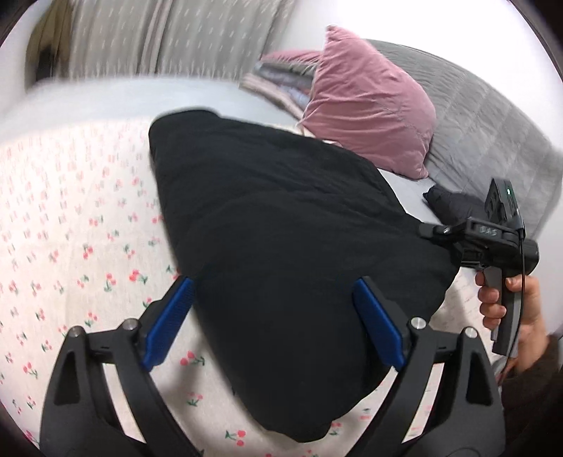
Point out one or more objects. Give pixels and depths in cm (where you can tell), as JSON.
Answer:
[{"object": "cherry-print bedspread", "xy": [70, 225]}, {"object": "large black garment", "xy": [282, 225]}, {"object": "grey padded headboard", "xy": [493, 134]}, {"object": "pink velvet pillow", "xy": [369, 102], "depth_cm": 49.2}]

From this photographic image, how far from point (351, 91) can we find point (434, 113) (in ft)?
1.438

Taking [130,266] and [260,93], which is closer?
[130,266]

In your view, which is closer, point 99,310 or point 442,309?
point 99,310

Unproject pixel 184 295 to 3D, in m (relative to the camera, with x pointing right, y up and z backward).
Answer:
(-0.048, -0.037, -0.103)

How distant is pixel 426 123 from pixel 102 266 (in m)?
0.913

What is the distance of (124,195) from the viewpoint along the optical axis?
214 millimetres

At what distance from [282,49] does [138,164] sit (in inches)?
95.26

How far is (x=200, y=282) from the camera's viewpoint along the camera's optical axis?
13.5cm

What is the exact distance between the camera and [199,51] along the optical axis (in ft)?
4.825

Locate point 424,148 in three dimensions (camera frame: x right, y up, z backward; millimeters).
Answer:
(551, 288, -624)

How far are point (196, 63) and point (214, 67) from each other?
0.625 feet

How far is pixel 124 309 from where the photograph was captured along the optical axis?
0.427 feet

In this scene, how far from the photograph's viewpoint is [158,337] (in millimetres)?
67

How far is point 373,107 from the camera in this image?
19.63 inches

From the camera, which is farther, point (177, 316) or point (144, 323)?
point (177, 316)

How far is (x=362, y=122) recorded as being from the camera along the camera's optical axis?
523mm

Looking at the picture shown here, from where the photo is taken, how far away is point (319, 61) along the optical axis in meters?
0.480
